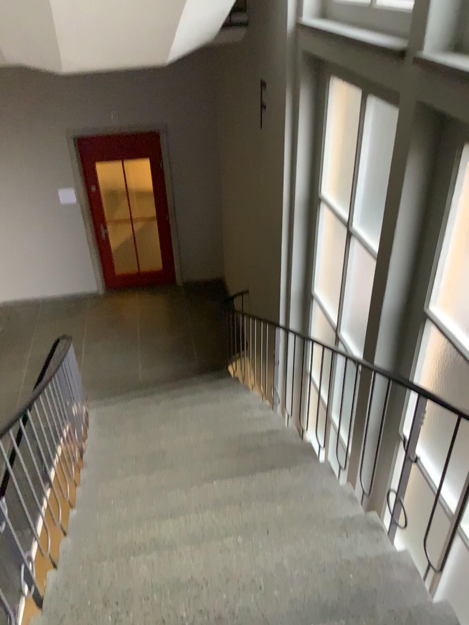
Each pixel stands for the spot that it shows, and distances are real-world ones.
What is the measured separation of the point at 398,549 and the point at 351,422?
0.76 metres

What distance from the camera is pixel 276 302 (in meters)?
4.82

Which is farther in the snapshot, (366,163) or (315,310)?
(315,310)

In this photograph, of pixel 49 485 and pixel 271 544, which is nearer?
pixel 271 544

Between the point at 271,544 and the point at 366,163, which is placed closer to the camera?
the point at 271,544

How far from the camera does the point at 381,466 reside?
286 centimetres

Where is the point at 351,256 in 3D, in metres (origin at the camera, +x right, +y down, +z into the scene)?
(0.80, -0.34, 3.52)

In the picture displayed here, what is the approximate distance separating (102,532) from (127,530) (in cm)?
13

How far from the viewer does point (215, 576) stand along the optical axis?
2.21 m

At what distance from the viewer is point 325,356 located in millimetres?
3252

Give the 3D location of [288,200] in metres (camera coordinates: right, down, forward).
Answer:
(0.46, -0.89, 4.36)

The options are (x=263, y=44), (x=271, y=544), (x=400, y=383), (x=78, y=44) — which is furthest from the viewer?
(x=263, y=44)

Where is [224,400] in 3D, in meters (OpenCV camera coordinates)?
(-0.08, 0.87, 4.78)

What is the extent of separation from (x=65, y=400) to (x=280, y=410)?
176 centimetres

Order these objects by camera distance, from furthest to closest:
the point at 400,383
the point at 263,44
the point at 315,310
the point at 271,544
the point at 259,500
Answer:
1. the point at 315,310
2. the point at 263,44
3. the point at 259,500
4. the point at 400,383
5. the point at 271,544

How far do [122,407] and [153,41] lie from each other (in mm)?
2983

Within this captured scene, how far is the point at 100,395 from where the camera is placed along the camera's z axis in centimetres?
487

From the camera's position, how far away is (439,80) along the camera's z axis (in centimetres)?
192

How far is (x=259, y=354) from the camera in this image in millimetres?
4797

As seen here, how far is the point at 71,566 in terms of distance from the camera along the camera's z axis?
8.09 feet

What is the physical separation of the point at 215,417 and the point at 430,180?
2717mm

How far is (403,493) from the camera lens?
7.83 feet

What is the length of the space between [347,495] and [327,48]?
8.97ft
